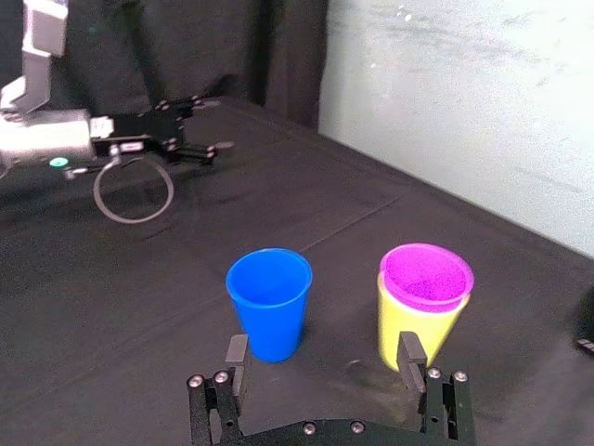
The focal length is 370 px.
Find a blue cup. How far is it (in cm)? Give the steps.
Pixel: (269, 281)
Endpoints: (258, 250), (296, 348)
Apparent span = √((296 − 258)² + (348 − 250)²) = 105 px
True span ≈ 9.0 cm
Distance from the camera = focal length × true span / apparent span = 370 × 9.0 / 105 = 31.7 cm
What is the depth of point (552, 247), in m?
0.434
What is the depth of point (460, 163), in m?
0.789
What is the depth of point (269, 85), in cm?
95.3
